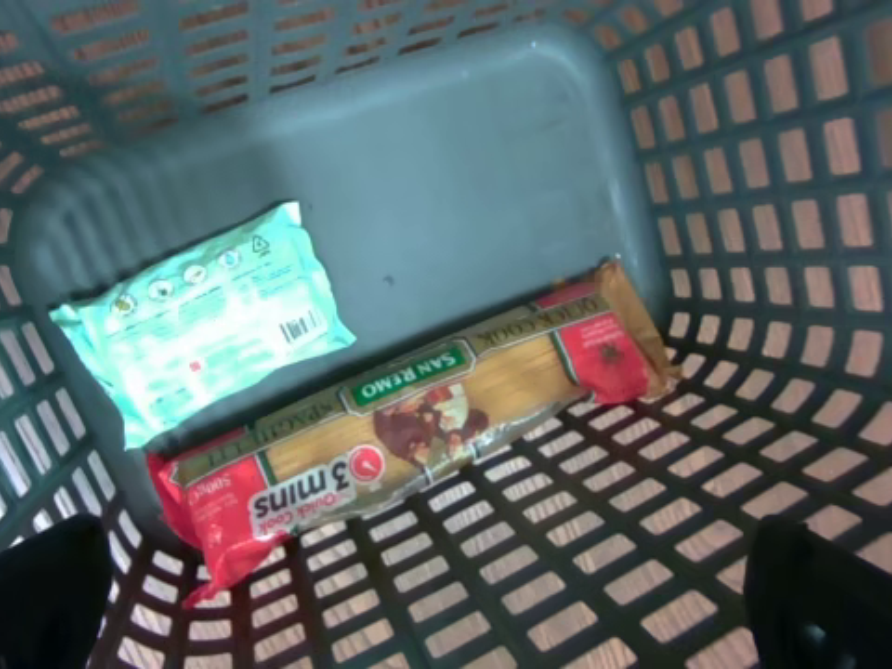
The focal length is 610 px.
Suppose the planner flips the frame vertically. Which side, left or right, holds the teal packet at (223,314)? Return JSON.
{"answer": "left"}
Taking the top-left corner as the origin, which would have the minimum y pixel coordinate, the pasta packet at (335,456) or the teal packet at (223,314)? Return JSON.
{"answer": "the teal packet"}
In a selfie-style mirrored version of this photo, is the teal packet at (223,314) on the right side? Return JSON.
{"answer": "yes"}
